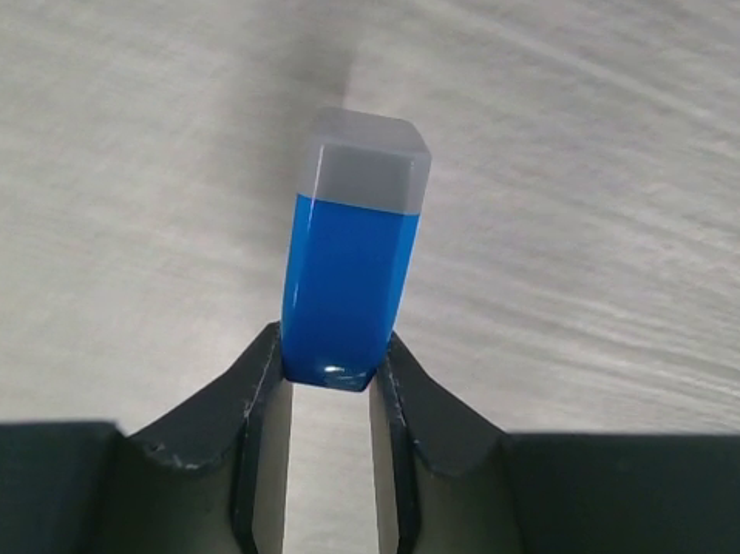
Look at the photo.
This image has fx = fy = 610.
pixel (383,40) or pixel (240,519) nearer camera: pixel (240,519)
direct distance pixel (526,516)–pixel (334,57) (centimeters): 15
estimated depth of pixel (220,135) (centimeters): 18
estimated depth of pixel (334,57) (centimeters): 17
